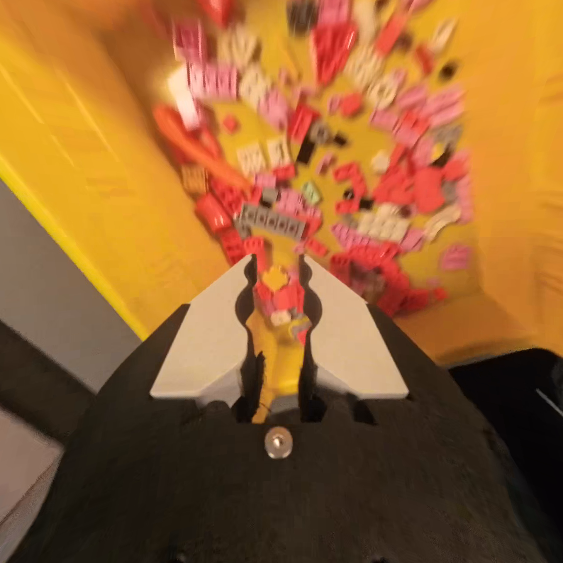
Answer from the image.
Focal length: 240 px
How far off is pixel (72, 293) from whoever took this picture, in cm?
The depth is 24.3 centimetres.
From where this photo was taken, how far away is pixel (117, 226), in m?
The camera is 0.118 metres from pixel (117, 226).
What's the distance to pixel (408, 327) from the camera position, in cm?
Its depth is about 19.5 centimetres.
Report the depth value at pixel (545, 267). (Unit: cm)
About 12.8 centimetres from the camera.
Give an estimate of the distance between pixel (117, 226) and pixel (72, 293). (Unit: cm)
Approximately 18.6 centimetres.
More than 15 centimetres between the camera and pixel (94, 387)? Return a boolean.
true
